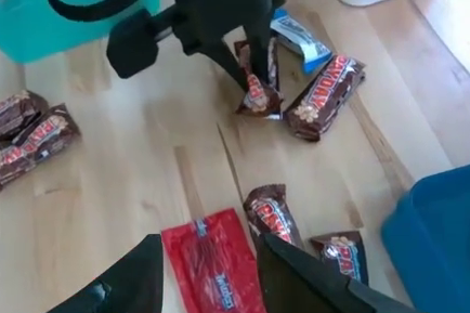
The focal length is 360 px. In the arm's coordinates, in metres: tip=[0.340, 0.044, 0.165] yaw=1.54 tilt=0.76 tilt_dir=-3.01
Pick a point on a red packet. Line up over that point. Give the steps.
Red packet: at (213, 283)
Going straight down, the gripper lands at: (234, 302)
Offset right in the picture ~ -0.014 m
Offset up in the picture ~ 0.015 m
Picture right, in the arm's axes = (cos(yaw), sin(yaw)) = (cos(1.54), sin(1.54)) = (0.031, 1.000)
Picture up, in the arm's axes = (-sin(yaw), cos(yaw)) = (-1.000, 0.031)
Move = offset right * picture right + offset up * picture up = -0.014 * (0.031, 1.000) + 0.015 * (-1.000, 0.031) = (-0.015, -0.014) m
Goal = tip + move = (0.340, 0.044) + (-0.015, -0.014) = (0.325, 0.030) m
Length of the move = sqrt((-0.015)**2 + (-0.014)**2) = 0.021 m
Lined up before the move (within 0.02 m)? 0.021 >= 0.02, so no
